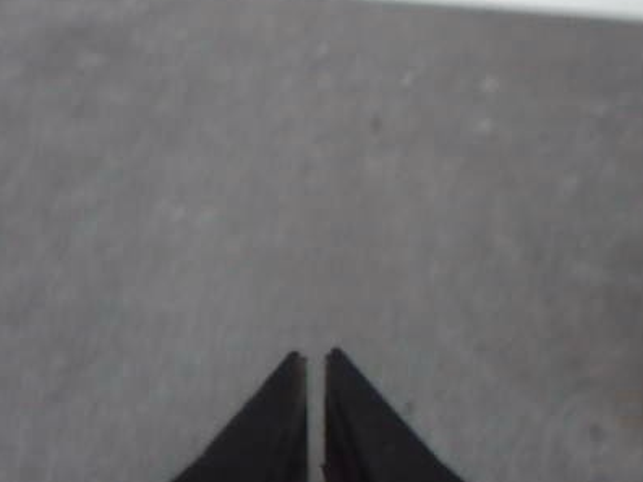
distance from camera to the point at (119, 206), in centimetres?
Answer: 38.5
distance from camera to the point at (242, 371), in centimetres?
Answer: 30.4
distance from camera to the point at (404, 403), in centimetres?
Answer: 29.8
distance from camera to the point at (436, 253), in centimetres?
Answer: 37.9
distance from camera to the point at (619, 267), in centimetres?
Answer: 38.4
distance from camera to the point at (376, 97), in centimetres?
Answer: 51.7
